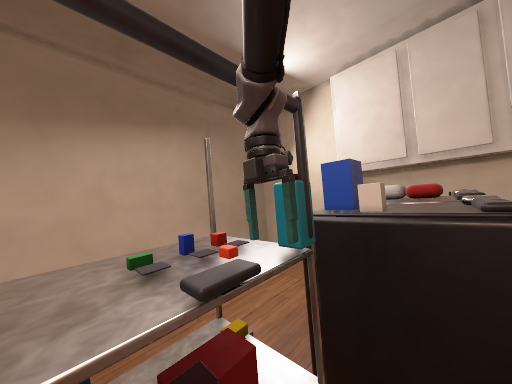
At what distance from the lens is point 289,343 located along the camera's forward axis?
55.12 inches

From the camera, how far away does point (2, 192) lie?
61.13 inches

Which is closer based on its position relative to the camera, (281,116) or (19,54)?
(19,54)

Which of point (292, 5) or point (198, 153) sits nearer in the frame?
point (292, 5)

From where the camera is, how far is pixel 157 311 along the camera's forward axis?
0.284 meters

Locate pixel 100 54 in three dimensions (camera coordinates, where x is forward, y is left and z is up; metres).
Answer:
(1.982, 1.605, 1.419)

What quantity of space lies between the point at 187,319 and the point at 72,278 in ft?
1.263

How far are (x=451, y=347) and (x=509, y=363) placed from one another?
13.1cm

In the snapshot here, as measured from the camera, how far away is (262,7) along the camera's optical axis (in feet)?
0.703

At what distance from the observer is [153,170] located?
2.388 metres

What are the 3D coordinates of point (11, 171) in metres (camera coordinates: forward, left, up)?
(1.594, 2.029, 0.170)

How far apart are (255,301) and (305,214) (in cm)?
185.1

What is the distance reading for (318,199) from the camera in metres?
2.897

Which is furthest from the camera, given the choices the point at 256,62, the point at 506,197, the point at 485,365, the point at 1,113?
the point at 506,197

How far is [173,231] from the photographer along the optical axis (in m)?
2.503

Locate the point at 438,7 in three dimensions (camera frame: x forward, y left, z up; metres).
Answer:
(1.756, -1.669, 1.687)

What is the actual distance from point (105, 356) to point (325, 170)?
3.997 feet

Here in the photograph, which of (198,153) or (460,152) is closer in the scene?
(460,152)

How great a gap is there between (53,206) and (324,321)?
2.394 metres

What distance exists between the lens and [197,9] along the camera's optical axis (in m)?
1.600

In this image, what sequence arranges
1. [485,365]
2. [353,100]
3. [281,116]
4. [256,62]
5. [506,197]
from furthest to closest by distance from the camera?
[281,116]
[353,100]
[506,197]
[485,365]
[256,62]

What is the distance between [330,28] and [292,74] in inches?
28.18

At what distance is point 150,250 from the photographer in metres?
0.685
